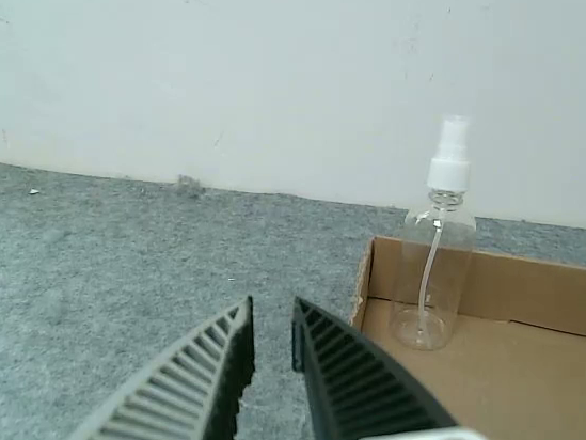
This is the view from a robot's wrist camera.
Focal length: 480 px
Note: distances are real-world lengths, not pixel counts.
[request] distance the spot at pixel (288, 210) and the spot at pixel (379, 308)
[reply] About 176mm, straight-line.
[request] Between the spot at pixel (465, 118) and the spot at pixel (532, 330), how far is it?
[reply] 215mm or so.
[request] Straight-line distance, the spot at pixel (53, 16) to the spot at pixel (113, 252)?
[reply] Straight line: 254mm.
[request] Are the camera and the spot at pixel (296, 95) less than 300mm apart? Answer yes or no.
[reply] No
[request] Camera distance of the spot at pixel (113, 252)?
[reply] 427mm from the camera.
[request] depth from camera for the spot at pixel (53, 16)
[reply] Around 492mm.
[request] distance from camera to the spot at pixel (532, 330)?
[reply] Maybe 344mm.
